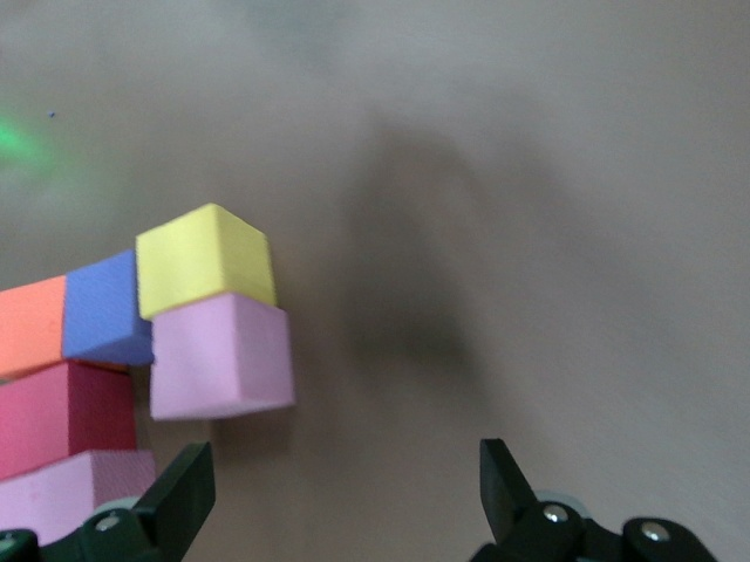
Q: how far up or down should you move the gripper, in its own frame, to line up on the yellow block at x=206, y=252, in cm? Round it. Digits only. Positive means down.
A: -7
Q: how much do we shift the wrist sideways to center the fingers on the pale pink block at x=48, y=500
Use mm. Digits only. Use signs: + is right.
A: -175
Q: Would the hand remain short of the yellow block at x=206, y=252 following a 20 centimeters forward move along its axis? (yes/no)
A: no
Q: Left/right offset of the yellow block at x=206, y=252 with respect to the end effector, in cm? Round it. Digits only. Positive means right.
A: -9
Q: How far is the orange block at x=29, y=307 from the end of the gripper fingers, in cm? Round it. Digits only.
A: 27
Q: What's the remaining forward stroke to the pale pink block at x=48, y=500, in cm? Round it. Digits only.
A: 9
